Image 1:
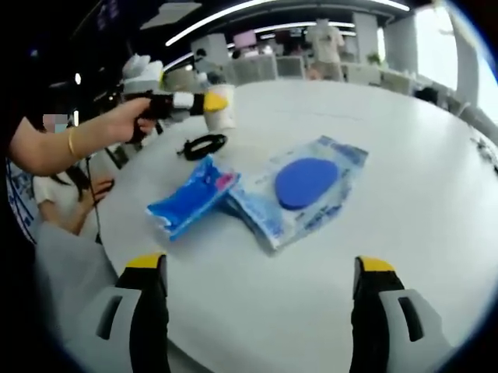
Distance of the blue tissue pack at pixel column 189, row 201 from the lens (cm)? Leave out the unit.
21.6
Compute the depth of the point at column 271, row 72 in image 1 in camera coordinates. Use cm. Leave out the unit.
131.3
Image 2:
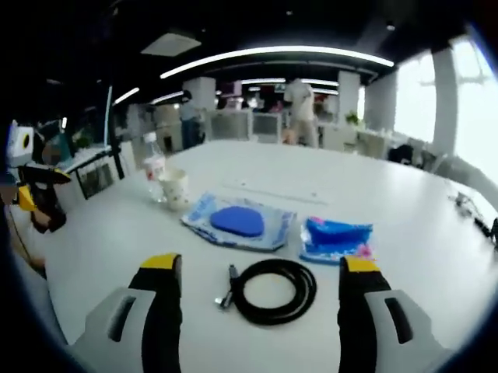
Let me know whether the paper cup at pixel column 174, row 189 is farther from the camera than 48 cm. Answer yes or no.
No
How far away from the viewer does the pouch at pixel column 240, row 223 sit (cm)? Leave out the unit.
29.9
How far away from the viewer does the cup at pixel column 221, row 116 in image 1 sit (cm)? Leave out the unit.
26.1
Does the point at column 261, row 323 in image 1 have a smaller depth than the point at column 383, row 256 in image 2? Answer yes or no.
Yes
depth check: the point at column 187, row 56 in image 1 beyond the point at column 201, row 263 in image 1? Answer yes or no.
Yes
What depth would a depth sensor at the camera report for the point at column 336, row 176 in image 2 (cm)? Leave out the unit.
52.3
